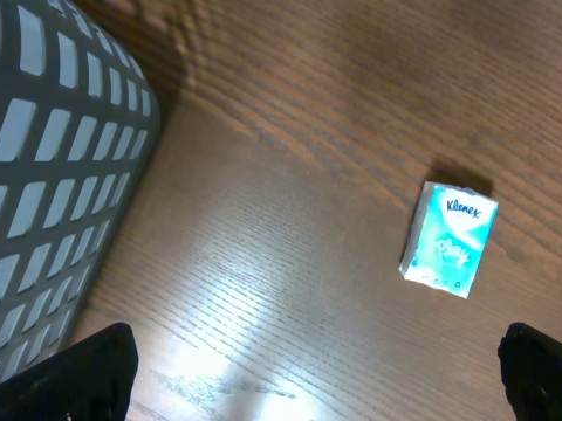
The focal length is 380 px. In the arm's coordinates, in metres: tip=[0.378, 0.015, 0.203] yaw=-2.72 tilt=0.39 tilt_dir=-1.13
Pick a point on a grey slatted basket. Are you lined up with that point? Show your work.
Grey slatted basket: at (18, 176)
Going straight down, the gripper lands at: (315, 234)
Gap right in the picture ≈ -0.120 m
Gap up in the picture ≈ 0.043 m
Picture right, in the arm's axes = (cos(yaw), sin(yaw)) = (cos(-2.72), sin(-2.72)) = (-0.912, -0.409)
Picture up, in the arm's axes = (-sin(yaw), cos(yaw)) = (0.409, -0.912)
Move = gap right × picture right + gap up × picture up = -0.120 × (-0.912, -0.409) + 0.043 × (0.409, -0.912) = (0.127, 0.010) m
New position = tip + move = (0.378, 0.015) + (0.127, 0.010) = (0.505, 0.025) m
Distance to move = √(0.127² + 0.010²) = 0.127 m
Lined up (within 0.02 m)? 0.127 ≥ 0.02, so no
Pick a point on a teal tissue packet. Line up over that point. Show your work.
Teal tissue packet: at (450, 239)
Going straight down, the gripper lands at: (315, 234)
Gap right in the picture ≈ 0.097 m
Gap up in the picture ≈ 0.002 m
Picture right, in the arm's axes = (cos(yaw), sin(yaw)) = (cos(-2.72), sin(-2.72)) = (-0.912, -0.409)
Picture up, in the arm's axes = (-sin(yaw), cos(yaw)) = (0.409, -0.912)
Move = gap right × picture right + gap up × picture up = 0.097 × (-0.912, -0.409) + 0.002 × (0.409, -0.912) = (-0.088, -0.041) m
New position = tip + move = (0.378, 0.015) + (-0.088, -0.041) = (0.290, -0.026) m
Distance to move = √((-0.088)² + (-0.041)²) = 0.097 m
Already lined up (within 0.02 m)? 0.097 ≥ 0.02, so no
